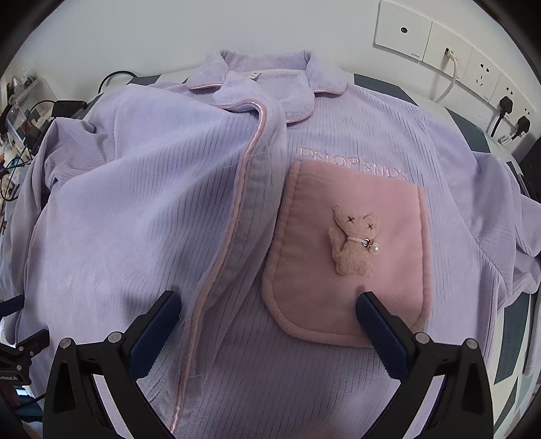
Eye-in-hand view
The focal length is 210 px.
measured depth of pixel (252, 262) (millimeters) = 109
camera range to pixel (310, 181) (millimeters) = 132
pixel (358, 370) camera range (millimeters) = 87
pixel (315, 77) vs pixel (341, 351) farther = pixel (315, 77)
pixel (145, 171) z-depth (millimeters) = 136
